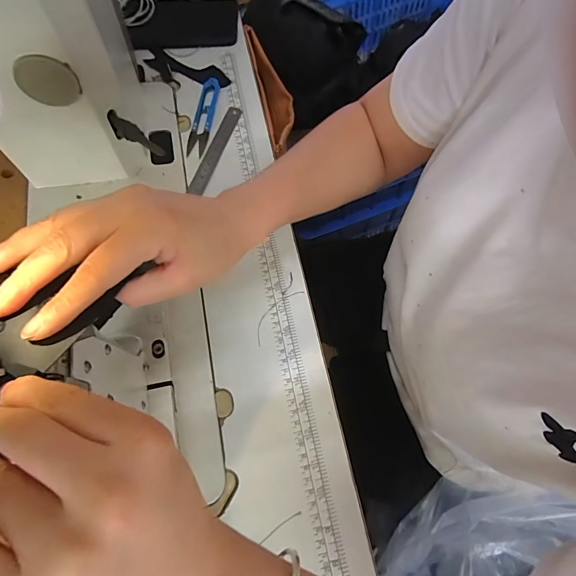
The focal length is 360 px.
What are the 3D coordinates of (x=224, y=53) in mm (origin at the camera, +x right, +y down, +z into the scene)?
(-90, -328, 502)

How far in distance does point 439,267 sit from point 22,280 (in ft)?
0.905

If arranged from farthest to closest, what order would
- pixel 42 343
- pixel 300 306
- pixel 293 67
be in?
1. pixel 293 67
2. pixel 300 306
3. pixel 42 343

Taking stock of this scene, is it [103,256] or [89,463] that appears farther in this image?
[103,256]

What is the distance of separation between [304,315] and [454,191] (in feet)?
0.608

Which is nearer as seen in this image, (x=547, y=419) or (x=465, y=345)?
(x=547, y=419)

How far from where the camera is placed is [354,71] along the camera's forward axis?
24.36 inches

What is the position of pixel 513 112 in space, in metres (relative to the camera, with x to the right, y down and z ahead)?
(0.140, -0.109, 0.223)

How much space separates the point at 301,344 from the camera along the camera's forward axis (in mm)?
368

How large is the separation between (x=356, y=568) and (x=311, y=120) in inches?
25.61

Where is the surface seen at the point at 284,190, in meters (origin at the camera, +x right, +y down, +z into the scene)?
(-0.003, -0.080, 0.292)

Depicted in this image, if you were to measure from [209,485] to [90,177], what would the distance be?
35.9 centimetres

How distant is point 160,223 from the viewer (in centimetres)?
20.0

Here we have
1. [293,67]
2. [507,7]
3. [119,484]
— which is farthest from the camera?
[293,67]

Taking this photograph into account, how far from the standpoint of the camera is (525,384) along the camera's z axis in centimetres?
21.3

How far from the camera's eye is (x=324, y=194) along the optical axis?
0.343 metres

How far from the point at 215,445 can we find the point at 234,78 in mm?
461

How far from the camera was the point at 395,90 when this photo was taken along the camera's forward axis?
317 mm

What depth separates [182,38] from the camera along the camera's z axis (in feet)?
1.669

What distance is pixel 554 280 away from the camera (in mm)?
216

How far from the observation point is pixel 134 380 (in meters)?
0.342

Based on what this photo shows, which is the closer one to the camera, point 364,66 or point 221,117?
point 221,117

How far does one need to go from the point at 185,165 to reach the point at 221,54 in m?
0.187
